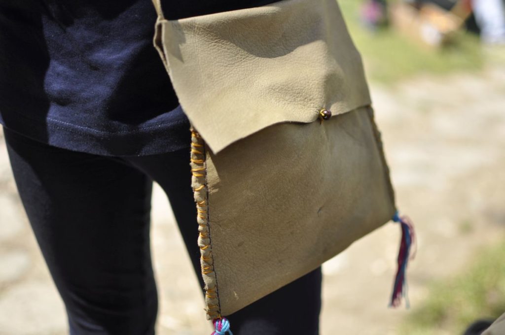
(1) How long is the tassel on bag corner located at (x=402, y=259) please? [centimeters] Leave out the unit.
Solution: 10
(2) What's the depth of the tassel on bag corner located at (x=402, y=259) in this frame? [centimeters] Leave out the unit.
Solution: 97
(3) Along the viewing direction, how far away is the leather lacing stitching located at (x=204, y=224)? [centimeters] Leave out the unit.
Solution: 76
